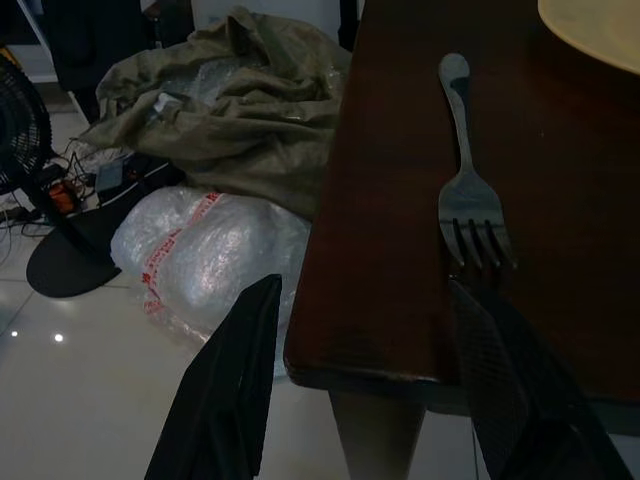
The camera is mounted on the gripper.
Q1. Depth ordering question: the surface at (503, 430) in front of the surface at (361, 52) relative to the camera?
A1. yes

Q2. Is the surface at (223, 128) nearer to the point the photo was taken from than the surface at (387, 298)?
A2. no

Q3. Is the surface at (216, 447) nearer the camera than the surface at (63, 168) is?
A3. yes

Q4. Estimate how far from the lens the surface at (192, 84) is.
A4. 874 millimetres

